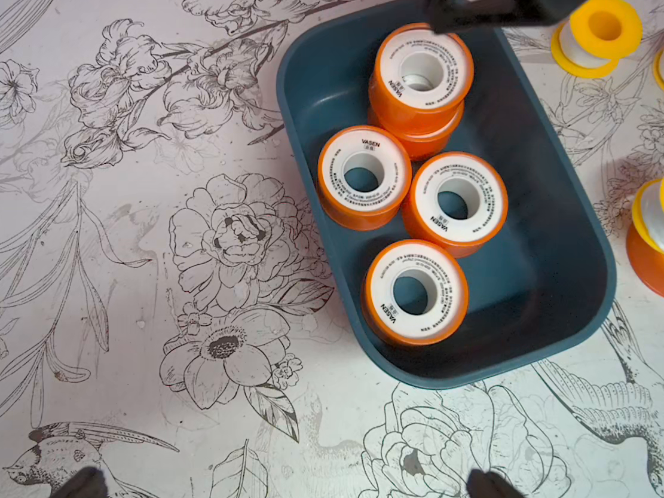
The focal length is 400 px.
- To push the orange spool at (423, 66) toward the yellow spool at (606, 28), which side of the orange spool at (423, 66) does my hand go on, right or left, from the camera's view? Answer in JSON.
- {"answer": "left"}
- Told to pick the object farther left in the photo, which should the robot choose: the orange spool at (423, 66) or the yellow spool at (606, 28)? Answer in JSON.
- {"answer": "the orange spool"}
